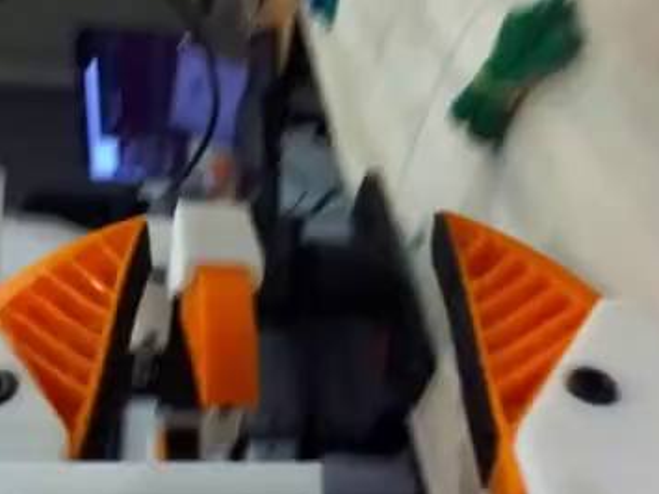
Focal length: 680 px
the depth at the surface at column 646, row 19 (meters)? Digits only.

0.28

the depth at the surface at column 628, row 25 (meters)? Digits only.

0.29

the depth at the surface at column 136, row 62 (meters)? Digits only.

2.09

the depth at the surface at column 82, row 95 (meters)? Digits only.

2.14

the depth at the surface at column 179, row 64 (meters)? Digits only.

2.10

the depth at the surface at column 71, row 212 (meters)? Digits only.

0.40

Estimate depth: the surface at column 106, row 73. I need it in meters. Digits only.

2.10

